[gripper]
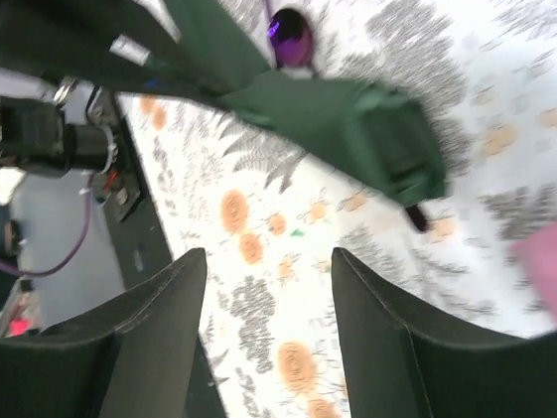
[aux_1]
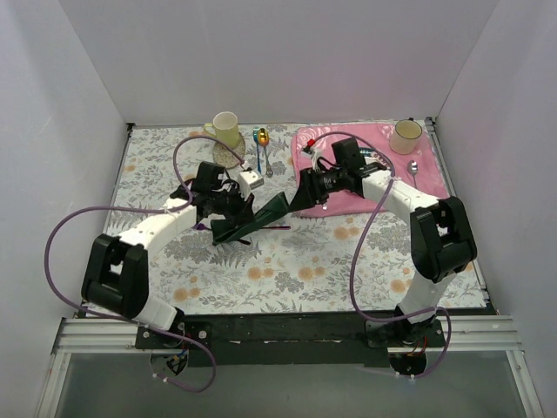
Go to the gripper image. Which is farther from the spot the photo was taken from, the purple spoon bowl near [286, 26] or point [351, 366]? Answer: the purple spoon bowl near [286, 26]
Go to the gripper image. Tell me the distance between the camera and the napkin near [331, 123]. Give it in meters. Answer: 0.165 m
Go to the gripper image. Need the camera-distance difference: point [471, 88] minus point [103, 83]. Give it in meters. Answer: 0.046 m
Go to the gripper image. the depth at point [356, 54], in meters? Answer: 0.279 m
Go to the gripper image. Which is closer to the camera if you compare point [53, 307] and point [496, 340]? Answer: point [496, 340]
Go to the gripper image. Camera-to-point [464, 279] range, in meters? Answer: 0.228 m
